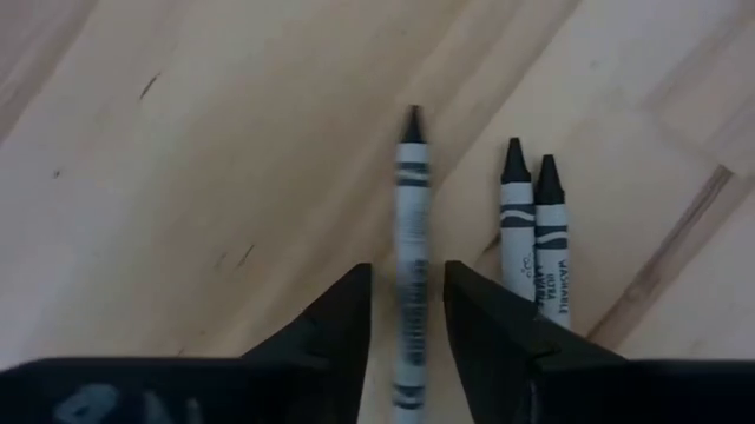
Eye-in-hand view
Are the gripper and the grey Crayola crayon at pixel (x=413, y=172) aligned to within 0.6 inches?
No

